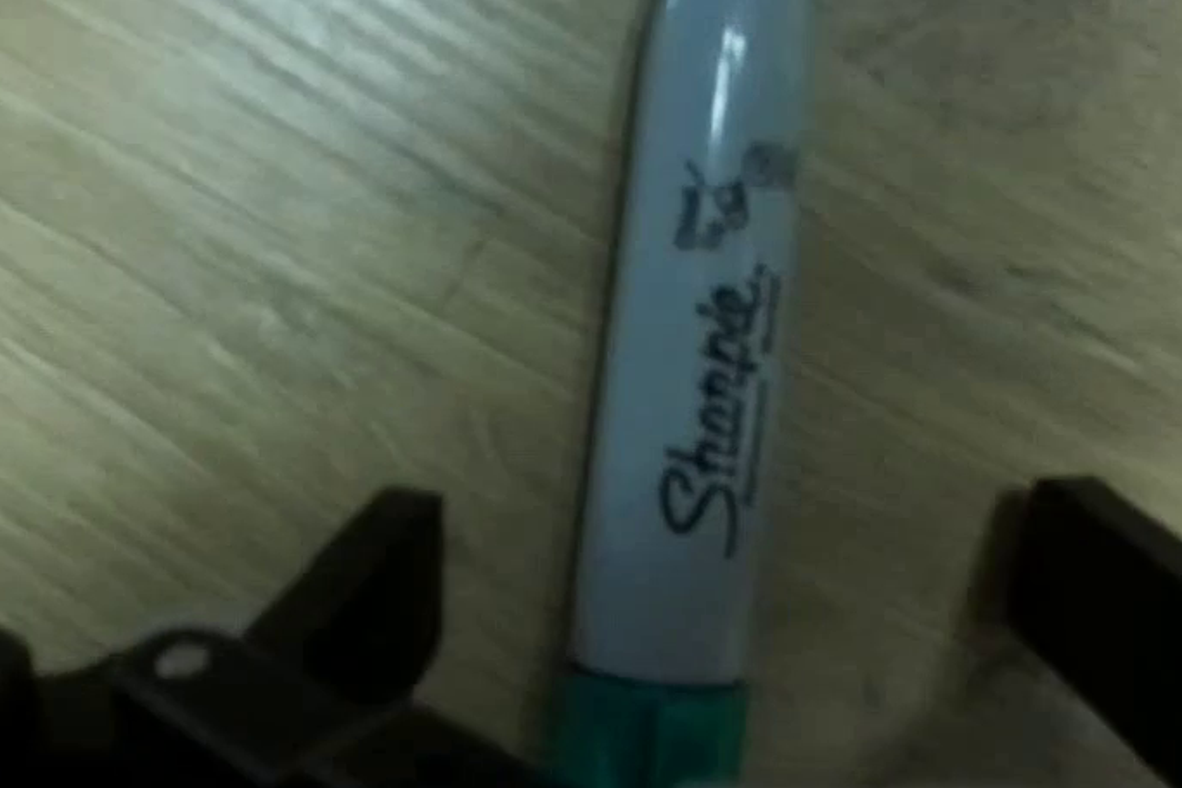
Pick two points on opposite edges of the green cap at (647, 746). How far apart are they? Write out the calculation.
True size ≈ 2.3 cm
Edge pixels: (544, 736), (740, 756)
Apparent size = √((740 - 544)² + (756 - 736)²) = 197 px
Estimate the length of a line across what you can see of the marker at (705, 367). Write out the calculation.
True size ≈ 2.0 cm
Edge pixels: (601, 353), (776, 378)
Apparent size = √((776 - 601)² + (378 - 353)²) = 177 px
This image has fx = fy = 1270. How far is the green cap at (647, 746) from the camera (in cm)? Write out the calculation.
Depth = focal length × true size / apparent size = 1270 × 2.3 / 197 = 14.8 cm
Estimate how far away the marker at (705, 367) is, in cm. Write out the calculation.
Depth = focal length × true size / apparent size = 1270 × 2.0 / 177 = 14.4 cm
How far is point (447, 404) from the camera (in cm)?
15.6
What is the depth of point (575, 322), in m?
0.157
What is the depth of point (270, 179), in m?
0.153
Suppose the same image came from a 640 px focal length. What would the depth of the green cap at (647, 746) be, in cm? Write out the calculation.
Depth = focal length × true size / apparent size = 640 × 2.3 / 197 = 7.5 cm
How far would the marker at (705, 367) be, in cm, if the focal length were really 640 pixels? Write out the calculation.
Depth = focal length × true size / apparent size = 640 × 2.0 / 177 = 7.2 cm
